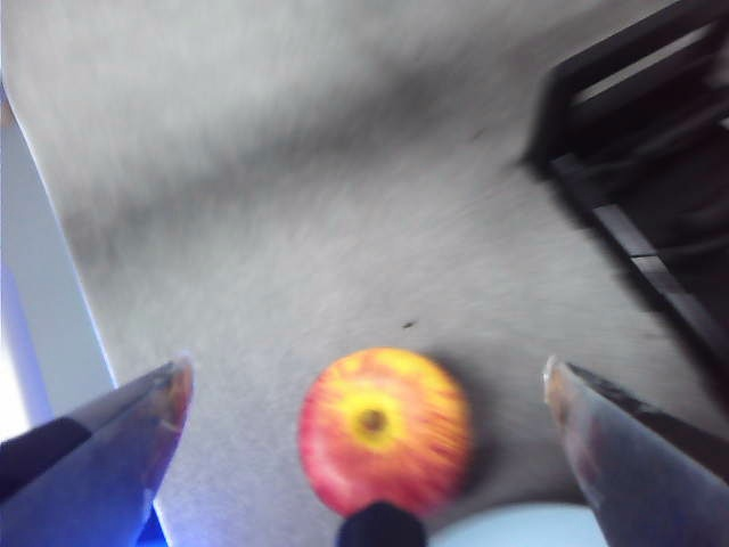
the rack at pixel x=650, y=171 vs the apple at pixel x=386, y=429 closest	The apple.
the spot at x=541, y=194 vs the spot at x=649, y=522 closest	The spot at x=649, y=522.
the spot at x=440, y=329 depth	266 mm.
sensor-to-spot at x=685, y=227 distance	250 mm.
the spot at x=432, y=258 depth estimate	280 mm.
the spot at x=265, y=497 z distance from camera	248 mm.
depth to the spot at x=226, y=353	274 mm.
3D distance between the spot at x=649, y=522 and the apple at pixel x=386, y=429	155 mm.
